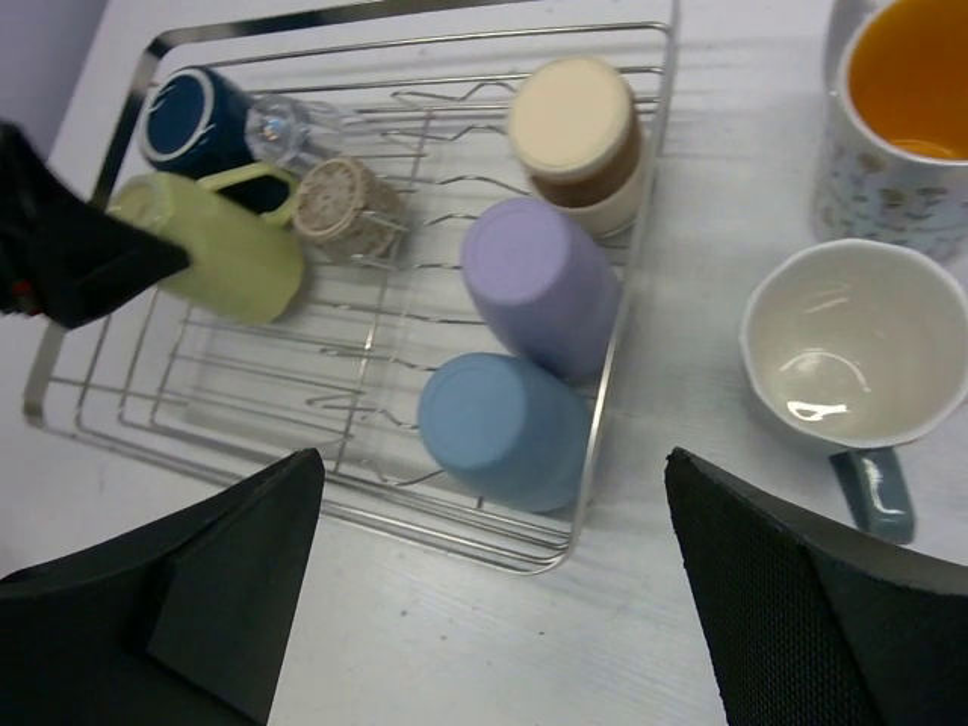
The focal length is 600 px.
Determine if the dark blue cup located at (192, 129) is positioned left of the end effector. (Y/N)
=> Y.
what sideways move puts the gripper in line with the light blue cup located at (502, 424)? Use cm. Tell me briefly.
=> Around 0.4 centimetres to the right.
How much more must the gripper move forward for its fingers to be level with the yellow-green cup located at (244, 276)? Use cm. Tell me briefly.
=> Approx. 22.6 centimetres.
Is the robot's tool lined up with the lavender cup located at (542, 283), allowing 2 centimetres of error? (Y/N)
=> N.
